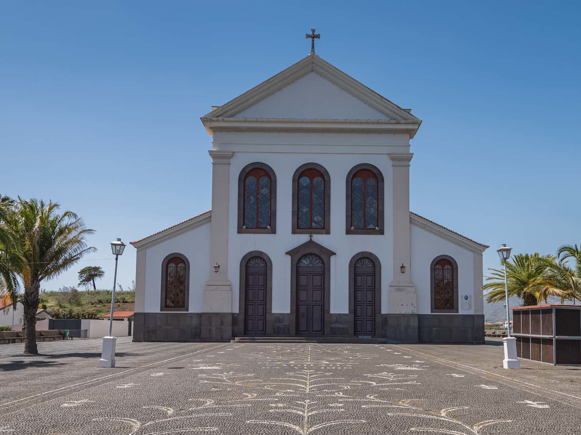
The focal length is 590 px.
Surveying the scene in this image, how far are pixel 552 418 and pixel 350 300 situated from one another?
790 inches

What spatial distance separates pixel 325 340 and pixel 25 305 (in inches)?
498

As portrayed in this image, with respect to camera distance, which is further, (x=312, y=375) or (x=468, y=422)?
(x=312, y=375)

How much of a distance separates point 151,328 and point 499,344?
16959 mm

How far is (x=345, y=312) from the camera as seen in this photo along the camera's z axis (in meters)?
28.4

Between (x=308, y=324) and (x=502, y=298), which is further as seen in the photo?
(x=502, y=298)

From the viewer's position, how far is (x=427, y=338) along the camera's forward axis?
2790cm

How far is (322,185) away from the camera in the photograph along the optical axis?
29.7 meters

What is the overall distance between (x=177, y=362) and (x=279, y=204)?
13.8m

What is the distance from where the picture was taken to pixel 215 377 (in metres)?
13.1

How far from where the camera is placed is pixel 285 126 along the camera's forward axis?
29.5 metres

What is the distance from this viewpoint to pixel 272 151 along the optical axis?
29.7 m

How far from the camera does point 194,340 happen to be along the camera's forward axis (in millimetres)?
28063

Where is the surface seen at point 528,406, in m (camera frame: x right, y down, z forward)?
(3.83, 3.03, 9.41)

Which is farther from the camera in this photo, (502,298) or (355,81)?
(502,298)

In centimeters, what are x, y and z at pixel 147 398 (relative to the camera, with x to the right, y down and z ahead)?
(-238, 303, 999)

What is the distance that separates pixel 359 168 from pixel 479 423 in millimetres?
22134

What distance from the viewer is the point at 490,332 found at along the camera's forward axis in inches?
1788

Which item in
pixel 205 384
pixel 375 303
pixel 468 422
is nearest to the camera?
pixel 468 422

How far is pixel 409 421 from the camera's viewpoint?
320 inches

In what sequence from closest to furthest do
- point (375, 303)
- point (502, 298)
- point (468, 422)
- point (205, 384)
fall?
point (468, 422)
point (205, 384)
point (375, 303)
point (502, 298)

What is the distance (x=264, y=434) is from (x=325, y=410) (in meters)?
1.80

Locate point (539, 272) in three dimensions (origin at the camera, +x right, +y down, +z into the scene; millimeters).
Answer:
(15020, 3298, 35358)
